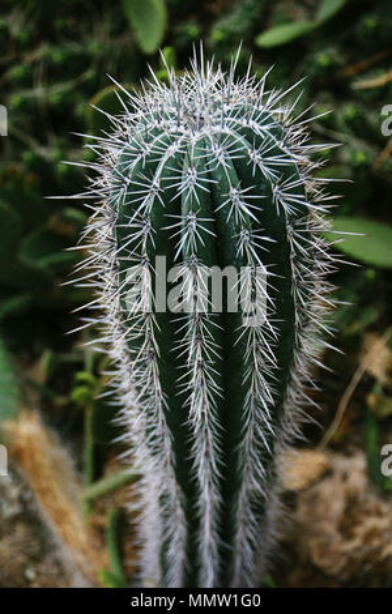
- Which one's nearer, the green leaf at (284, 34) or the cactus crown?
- The cactus crown
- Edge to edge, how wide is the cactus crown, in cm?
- 18 centimeters
